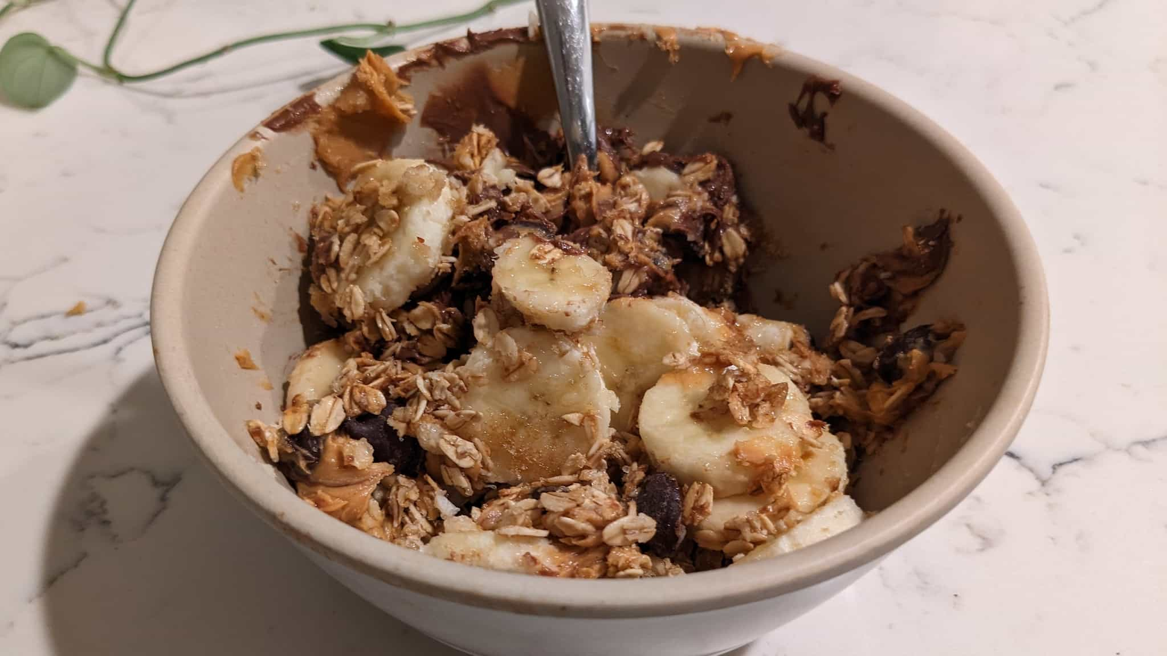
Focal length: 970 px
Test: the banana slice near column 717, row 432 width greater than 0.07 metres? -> no
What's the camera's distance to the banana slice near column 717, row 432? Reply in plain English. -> From the lens, the banana slice near column 717, row 432 is about 19.3 centimetres away.
